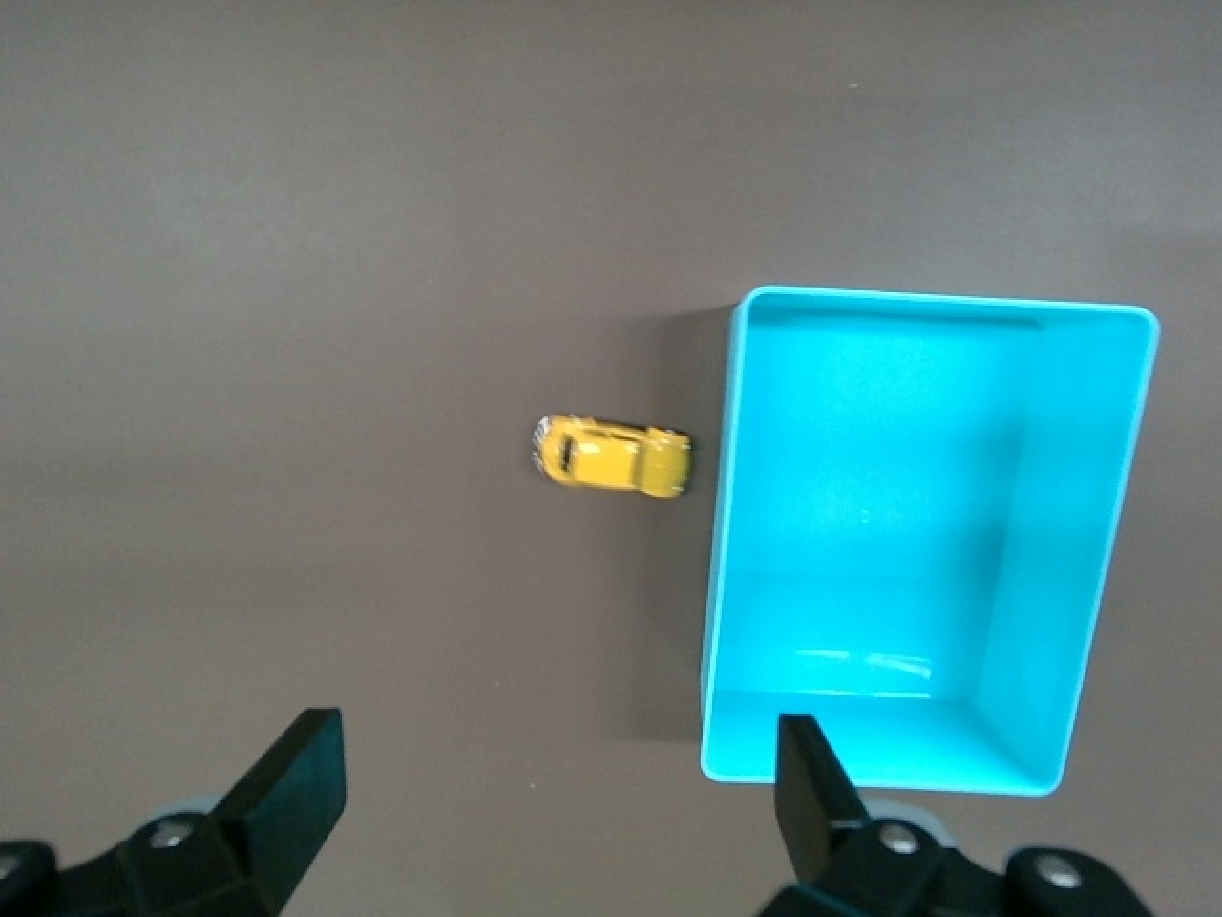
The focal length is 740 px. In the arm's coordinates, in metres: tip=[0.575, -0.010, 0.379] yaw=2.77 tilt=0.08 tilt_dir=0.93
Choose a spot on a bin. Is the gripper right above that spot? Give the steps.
Bin: pixel (722, 535)
Going straight down, the gripper lands at: (606, 448)
Gap right in the picture ≈ 0.075 m
Gap up in the picture ≈ -0.050 m
Picture right, in the arm's axes = (cos(yaw), sin(yaw)) = (cos(2.77), sin(2.77)) = (-0.932, 0.363)
Picture up, in the arm's axes = (-sin(yaw), cos(yaw)) = (-0.363, -0.932)
Move = gap right · picture right + gap up · picture up = 0.075 · (-0.932, 0.363) + (-0.050) · (-0.363, -0.932) = (-0.052, 0.074) m
New position = tip + move = (0.575, -0.010) + (-0.052, 0.074) = (0.523, 0.064) m
Distance to move = √((-0.052)² + 0.074²) = 0.090 m
Lined up (within 0.02 m)? 0.090 ≥ 0.02, so no
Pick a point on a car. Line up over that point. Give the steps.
Car: pixel (611, 459)
Going straight down, the gripper lands at: (606, 448)
Gap right in the picture ≈ 0.004 m
Gap up in the picture ≈ -0.008 m
Picture right, in the arm's axes = (cos(yaw), sin(yaw)) = (cos(2.77), sin(2.77)) = (-0.932, 0.363)
Picture up, in the arm's axes = (-sin(yaw), cos(yaw)) = (-0.363, -0.932)
Move = gap right · picture right + gap up · picture up = 0.004 · (-0.932, 0.363) + (-0.008) · (-0.363, -0.932) = (-0.001, 0.009) m
New position = tip + move = (0.575, -0.010) + (-0.001, 0.009) = (0.574, -0.001) m
Distance to move = √((-0.001)² + 0.009²) = 0.009 m
Lined up before the move (within 0.02 m)? 0.009 < 0.02, so yes
